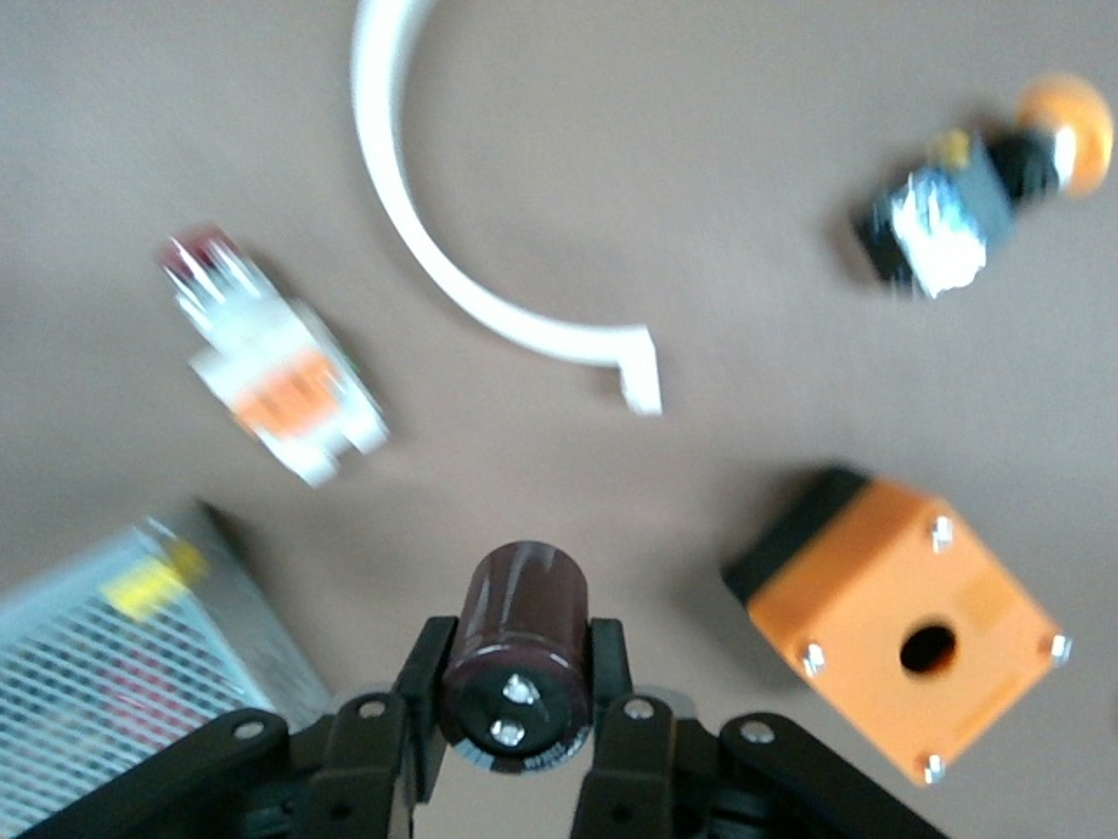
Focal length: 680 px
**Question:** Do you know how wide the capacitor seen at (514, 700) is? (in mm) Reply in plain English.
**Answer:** Around 27 mm across.

